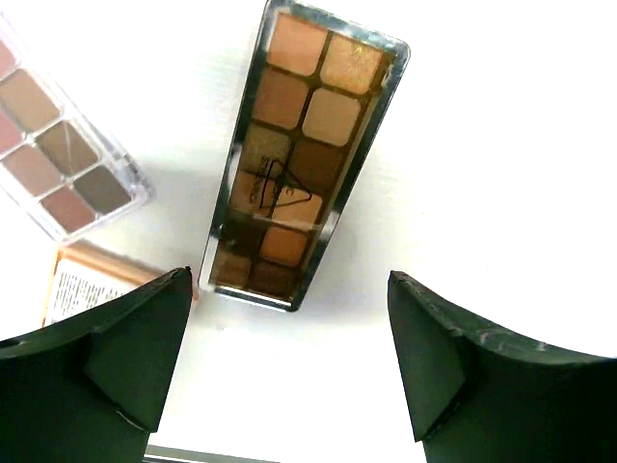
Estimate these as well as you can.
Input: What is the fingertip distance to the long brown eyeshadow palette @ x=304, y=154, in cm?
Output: 5.0 centimetres
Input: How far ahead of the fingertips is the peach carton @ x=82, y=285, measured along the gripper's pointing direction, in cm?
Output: 1.5 centimetres
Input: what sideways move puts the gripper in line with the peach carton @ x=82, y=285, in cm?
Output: Left by 10.2 centimetres
